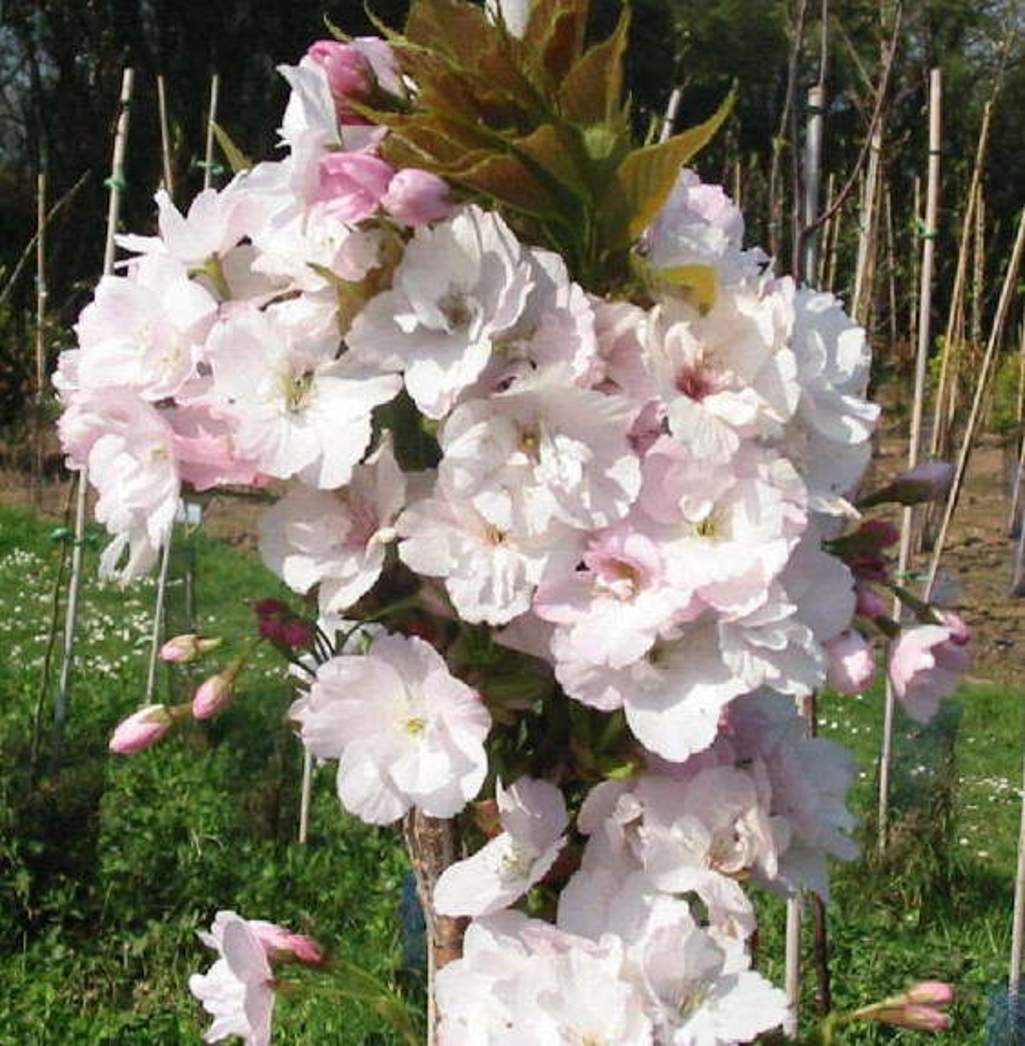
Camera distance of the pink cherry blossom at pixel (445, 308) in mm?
494 mm

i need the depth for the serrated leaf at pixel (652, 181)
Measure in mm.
504 mm

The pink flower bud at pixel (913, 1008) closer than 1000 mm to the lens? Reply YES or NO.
YES

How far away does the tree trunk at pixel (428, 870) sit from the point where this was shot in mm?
566 mm

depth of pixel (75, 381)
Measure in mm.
531 mm

